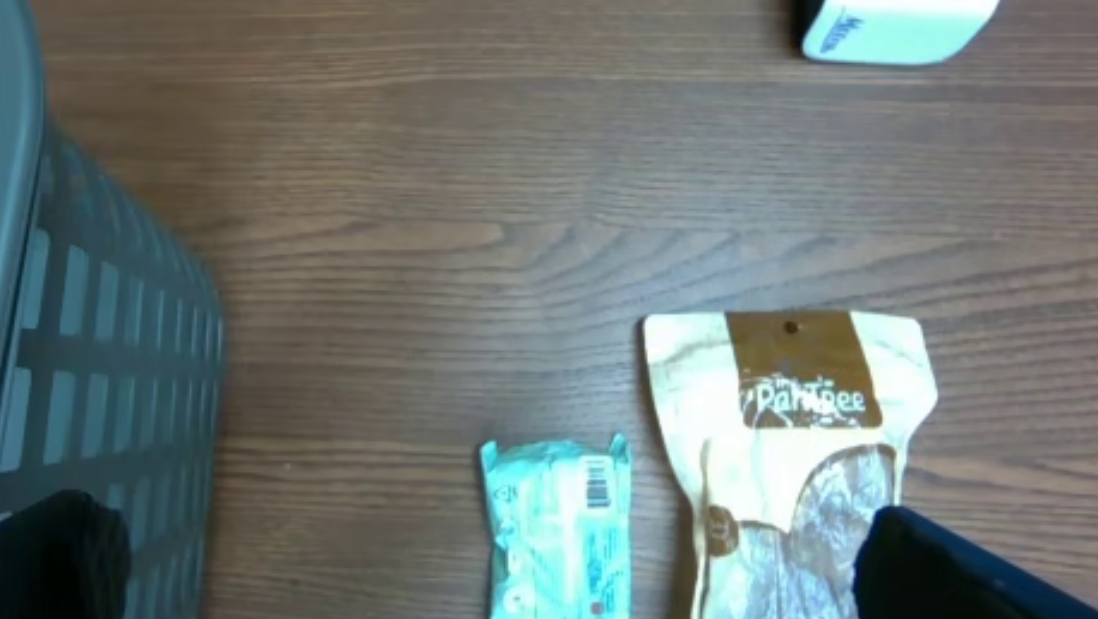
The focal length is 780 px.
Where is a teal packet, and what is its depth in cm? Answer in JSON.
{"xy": [559, 485], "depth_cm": 39.3}
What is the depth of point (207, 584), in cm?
40.8
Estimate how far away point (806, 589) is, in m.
0.364
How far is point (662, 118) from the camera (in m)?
0.450
